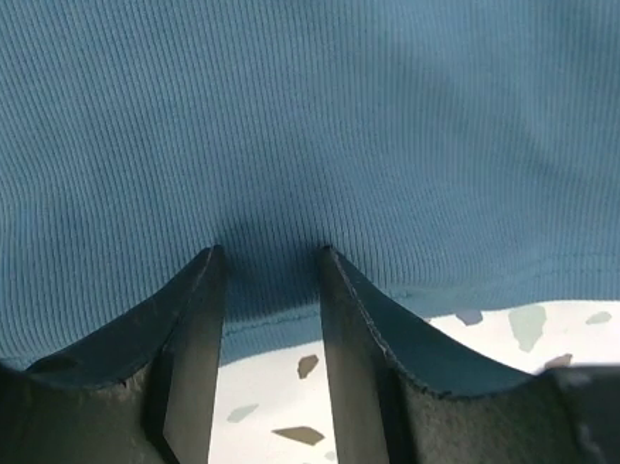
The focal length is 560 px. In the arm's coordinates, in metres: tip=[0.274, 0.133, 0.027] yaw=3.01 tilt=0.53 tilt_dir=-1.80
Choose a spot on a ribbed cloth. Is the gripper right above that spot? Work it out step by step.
Ribbed cloth: pixel (102, 62)
Going straight down, the gripper lands at: (269, 249)
Error right in the image ≈ -0.041 m
Error up in the image ≈ 0.052 m
Image right, in the arm's axes = (cos(yaw), sin(yaw)) = (cos(3.01), sin(3.01)) = (-0.991, 0.131)
Image up, in the arm's axes = (-sin(yaw), cos(yaw)) = (-0.131, -0.991)
Move = error right × image right + error up × image up = -0.041 × (-0.991, 0.131) + 0.052 × (-0.131, -0.991) = (0.034, -0.057) m
New position = tip + move = (0.274, 0.133) + (0.034, -0.057) = (0.308, 0.076) m
Length of the move = √(0.034² + (-0.057)²) = 0.066 m
Lined up (within 0.02 m)? 0.066 ≥ 0.02, so no
